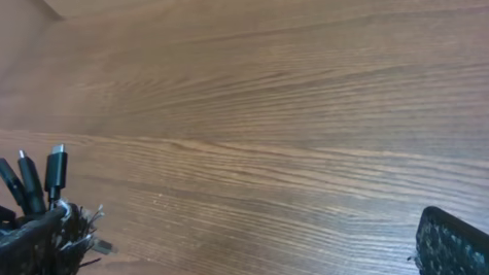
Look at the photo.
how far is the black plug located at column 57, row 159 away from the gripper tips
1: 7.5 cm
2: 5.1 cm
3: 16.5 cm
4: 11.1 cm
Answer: 3
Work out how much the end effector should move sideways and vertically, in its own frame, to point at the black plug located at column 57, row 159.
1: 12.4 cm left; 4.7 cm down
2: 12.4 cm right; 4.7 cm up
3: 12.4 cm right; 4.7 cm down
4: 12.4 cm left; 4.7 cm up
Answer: 1
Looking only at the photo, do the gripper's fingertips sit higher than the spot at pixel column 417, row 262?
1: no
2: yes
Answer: 2
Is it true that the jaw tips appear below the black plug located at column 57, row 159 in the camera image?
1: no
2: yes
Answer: 2
